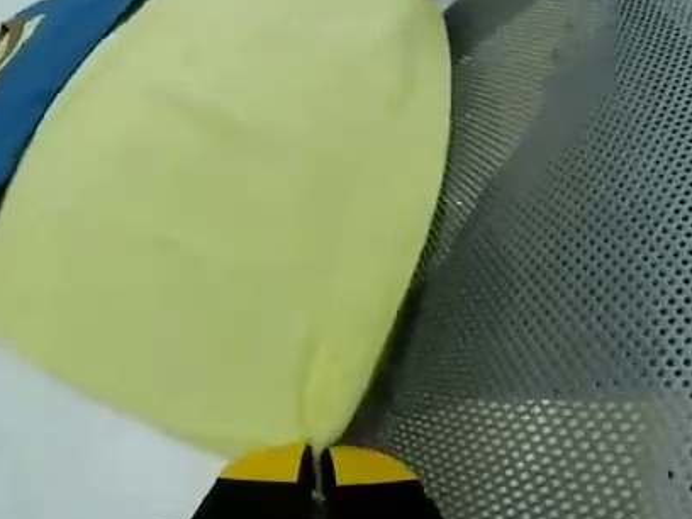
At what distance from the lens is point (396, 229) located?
0.148 m

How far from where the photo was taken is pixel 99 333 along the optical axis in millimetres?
123

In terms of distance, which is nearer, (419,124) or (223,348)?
(223,348)

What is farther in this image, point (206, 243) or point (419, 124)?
point (419, 124)

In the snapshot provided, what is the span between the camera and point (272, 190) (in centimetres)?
15.0

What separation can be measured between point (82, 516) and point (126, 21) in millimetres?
316

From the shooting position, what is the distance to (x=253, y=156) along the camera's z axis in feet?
0.507

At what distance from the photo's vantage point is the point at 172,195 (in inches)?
5.66

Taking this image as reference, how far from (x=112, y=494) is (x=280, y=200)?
0.150 meters

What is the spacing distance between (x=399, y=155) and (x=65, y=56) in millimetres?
248

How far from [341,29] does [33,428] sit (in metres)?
0.278

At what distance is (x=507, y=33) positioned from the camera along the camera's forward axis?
18.9 centimetres

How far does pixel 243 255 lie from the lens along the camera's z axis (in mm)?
139

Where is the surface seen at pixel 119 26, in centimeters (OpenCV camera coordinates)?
(-16.4, -17.9, 18.8)

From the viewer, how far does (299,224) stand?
14.7 centimetres

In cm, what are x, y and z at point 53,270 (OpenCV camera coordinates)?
(-13.6, 0.3, 12.7)

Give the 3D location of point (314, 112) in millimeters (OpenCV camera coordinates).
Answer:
(-15, -72, 167)

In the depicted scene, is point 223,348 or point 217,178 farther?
point 217,178

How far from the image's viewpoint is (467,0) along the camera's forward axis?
0.696 ft

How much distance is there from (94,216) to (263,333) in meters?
0.100

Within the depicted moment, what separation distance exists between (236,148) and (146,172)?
0.145 feet
